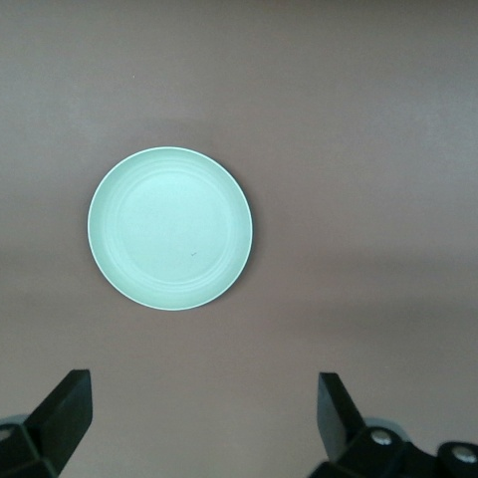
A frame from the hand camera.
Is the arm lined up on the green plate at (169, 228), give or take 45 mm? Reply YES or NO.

NO.

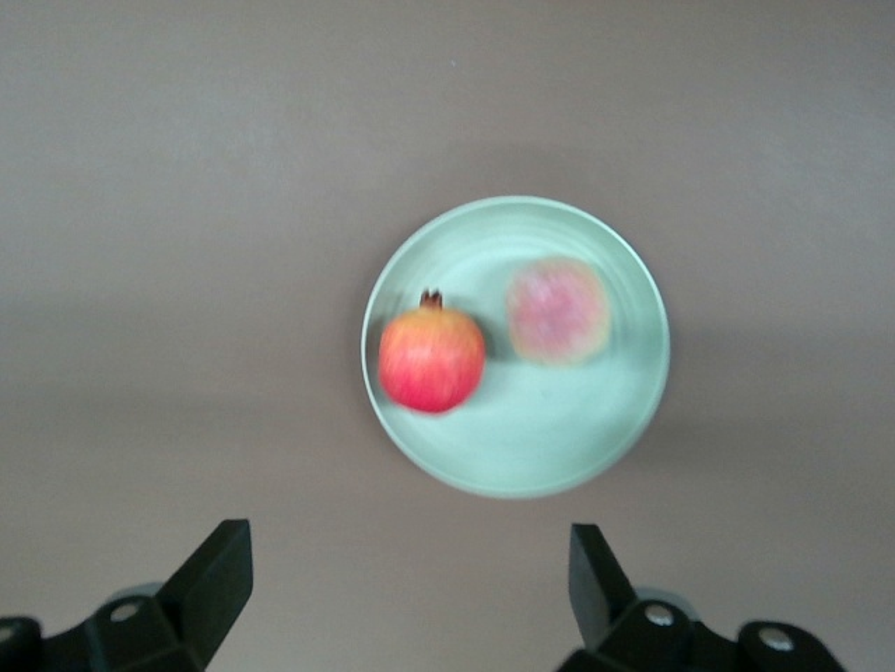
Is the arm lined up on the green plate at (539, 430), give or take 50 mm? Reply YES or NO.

NO.

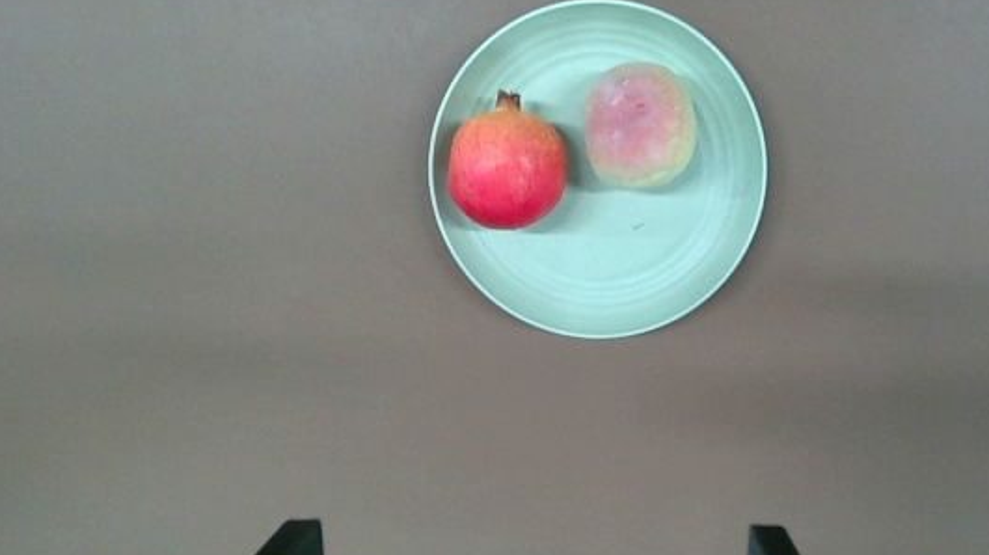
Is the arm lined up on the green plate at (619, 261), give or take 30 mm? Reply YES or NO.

NO.

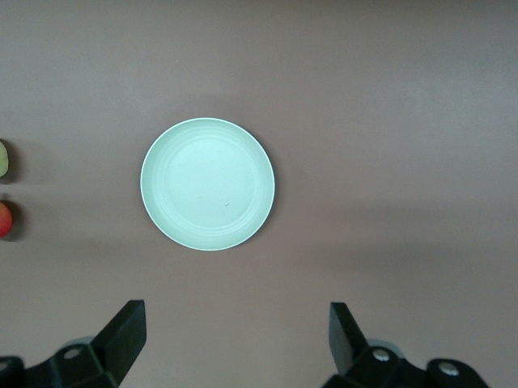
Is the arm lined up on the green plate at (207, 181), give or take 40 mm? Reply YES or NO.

NO.

